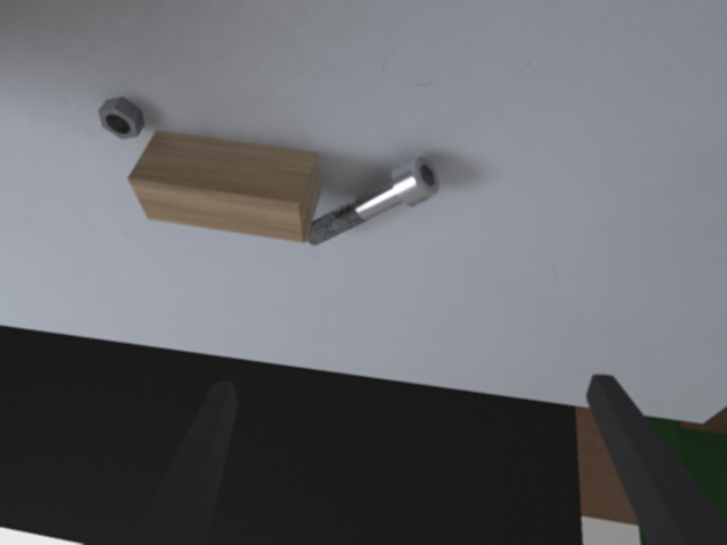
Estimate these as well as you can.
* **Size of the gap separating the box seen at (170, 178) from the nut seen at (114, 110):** 0.4 centimetres
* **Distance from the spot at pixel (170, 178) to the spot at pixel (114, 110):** 3.1 centimetres
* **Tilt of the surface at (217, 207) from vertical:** 90°
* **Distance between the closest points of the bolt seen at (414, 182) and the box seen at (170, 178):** 0.5 centimetres
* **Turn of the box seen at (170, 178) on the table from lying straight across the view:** 1°
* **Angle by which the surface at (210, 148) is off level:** 90°
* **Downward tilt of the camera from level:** 34°
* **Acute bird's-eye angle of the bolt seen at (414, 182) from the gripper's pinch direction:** 42°
